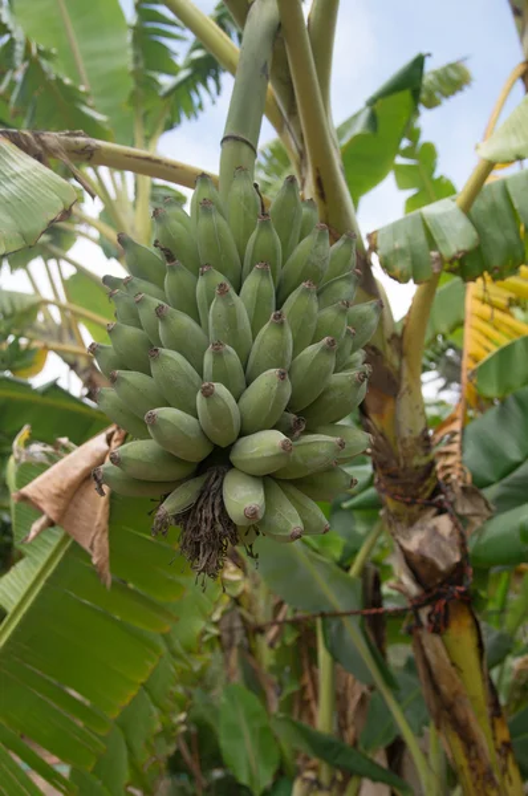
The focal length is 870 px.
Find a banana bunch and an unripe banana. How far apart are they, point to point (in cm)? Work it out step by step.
Banana bunch: at (236, 368), depth ≈ 100.8 cm
Unripe banana: at (242, 208), depth ≈ 113.7 cm
Gap across the image ≈ 21.3 cm
Depth gap = 113.7 - 100.8 = 12.9 cm
Straight-line distance = √(gap across the image² + depth gap²) = √(21.3² + 12.9²) = 24.9 cm
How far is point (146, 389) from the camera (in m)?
1.034
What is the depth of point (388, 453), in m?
1.688
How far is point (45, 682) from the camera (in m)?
1.704
